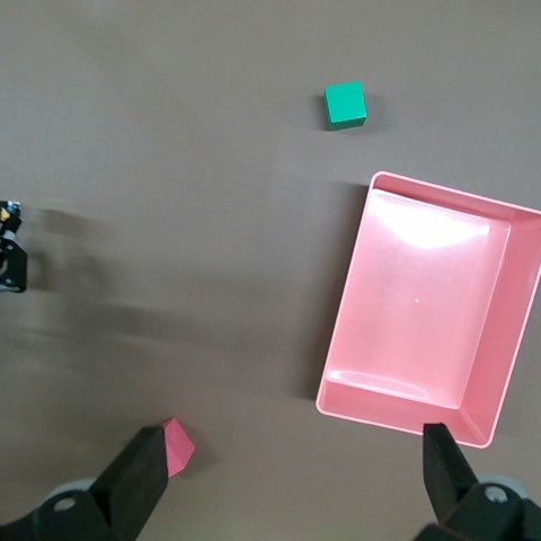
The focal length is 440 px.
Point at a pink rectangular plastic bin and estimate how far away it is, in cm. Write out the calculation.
Position in the image: (448, 262)
Opposite edges: (345, 290), (521, 335)
Span in pixels = √((521 - 345)² + (335 - 290)²) = 182 px
Physical span ≈ 24.8 cm
Distance from the camera = focal length × physical span / span in pixels = 440 × 24.8 / 182 = 60.0 cm
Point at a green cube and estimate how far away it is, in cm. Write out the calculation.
Position in the image: (345, 104)
Opposite edges: (342, 83), (349, 127)
Span in pixels = √((349 - 342)² + (127 - 83)²) = 45 px
Physical span ≈ 5.6 cm
Distance from the camera = focal length × physical span / span in pixels = 440 × 5.6 / 45 = 54.8 cm
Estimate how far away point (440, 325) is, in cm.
66.1
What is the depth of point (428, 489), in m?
0.142
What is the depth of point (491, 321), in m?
0.643
